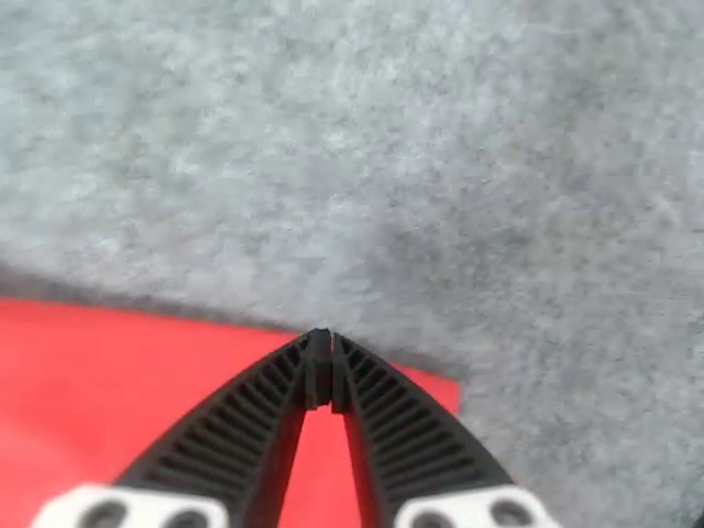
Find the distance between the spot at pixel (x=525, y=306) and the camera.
163 mm or so.
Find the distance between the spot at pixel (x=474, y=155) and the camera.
155 mm or so.
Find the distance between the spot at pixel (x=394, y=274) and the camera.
158 mm or so.
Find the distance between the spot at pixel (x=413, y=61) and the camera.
150 mm or so.
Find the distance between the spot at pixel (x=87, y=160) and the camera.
145 mm or so.
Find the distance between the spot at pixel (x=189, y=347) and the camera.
155 mm or so.
